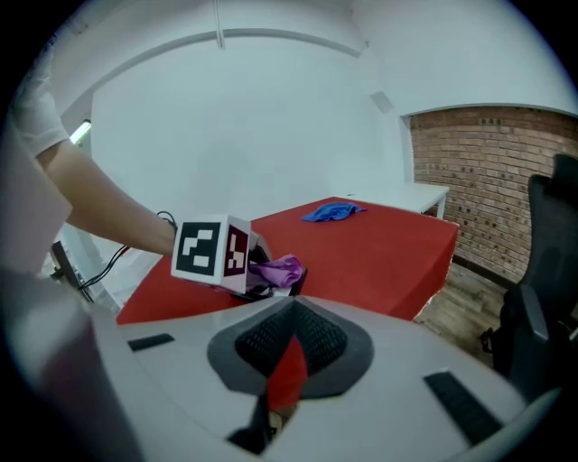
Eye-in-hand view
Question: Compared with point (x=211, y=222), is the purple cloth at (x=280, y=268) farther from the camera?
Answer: Yes.

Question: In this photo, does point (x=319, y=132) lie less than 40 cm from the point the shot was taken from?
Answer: No.

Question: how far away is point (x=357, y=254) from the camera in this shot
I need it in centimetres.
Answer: 34.6 cm.

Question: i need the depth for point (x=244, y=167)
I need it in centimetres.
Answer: 75.1 cm.

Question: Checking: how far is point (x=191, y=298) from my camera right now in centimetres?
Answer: 29.8 cm.

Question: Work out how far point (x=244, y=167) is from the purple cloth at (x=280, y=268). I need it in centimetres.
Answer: 70.6 cm.

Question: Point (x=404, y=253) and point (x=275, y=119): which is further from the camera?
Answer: Point (x=275, y=119).

